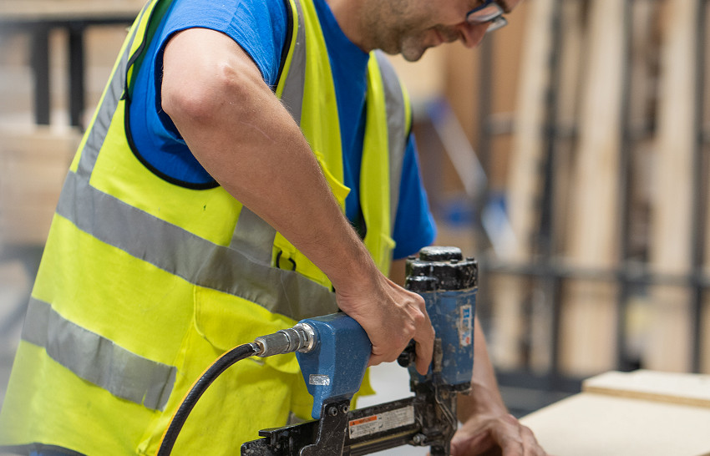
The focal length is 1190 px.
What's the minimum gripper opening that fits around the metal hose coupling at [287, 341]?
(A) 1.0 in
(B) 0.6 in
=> A
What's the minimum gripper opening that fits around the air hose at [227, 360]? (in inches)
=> 0.5 in.
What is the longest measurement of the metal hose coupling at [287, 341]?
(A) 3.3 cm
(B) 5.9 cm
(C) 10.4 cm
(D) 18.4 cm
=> B
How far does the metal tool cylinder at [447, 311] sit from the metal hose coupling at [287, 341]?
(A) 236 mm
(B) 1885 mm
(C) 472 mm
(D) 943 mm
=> A
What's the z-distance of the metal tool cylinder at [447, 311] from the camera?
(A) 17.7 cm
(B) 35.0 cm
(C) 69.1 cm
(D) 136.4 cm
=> D
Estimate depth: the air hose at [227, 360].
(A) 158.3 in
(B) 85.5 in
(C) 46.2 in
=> C
